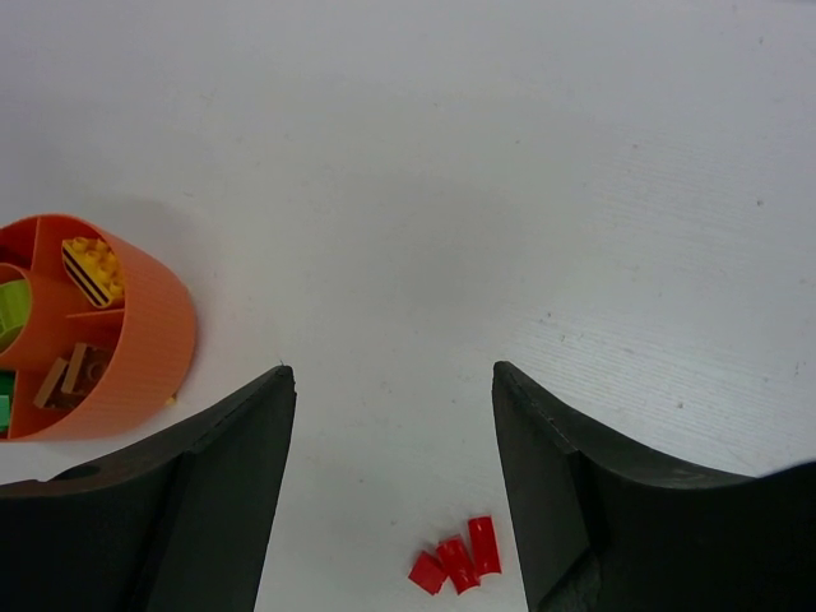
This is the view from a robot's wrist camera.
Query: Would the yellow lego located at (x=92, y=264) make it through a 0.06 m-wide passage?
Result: yep
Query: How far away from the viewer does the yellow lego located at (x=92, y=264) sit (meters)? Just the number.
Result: 0.336
